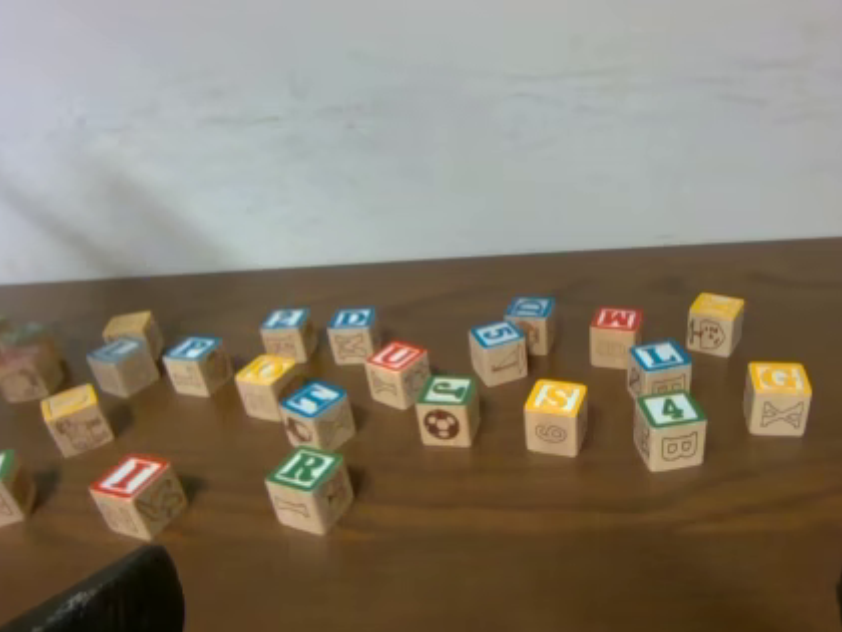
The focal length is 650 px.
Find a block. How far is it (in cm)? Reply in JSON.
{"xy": [139, 498], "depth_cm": 32.7}
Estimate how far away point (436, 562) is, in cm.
31.1
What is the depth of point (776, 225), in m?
0.591
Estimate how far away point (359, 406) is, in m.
0.426
